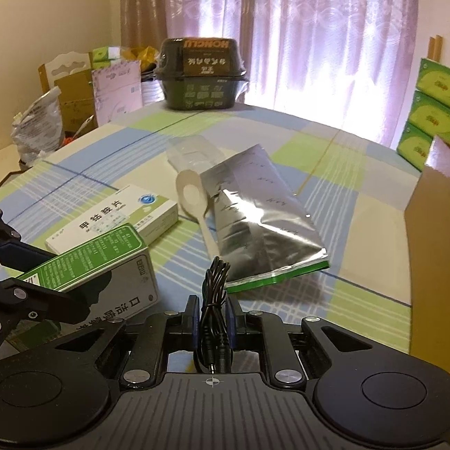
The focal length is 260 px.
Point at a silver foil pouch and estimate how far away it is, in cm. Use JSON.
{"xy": [269, 239], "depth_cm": 19.1}
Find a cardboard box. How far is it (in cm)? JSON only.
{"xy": [113, 268], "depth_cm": 14.0}
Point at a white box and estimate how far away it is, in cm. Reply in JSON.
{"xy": [148, 211], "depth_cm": 24.3}
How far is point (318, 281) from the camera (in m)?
0.214
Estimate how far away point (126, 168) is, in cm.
34.8
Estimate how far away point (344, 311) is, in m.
0.191
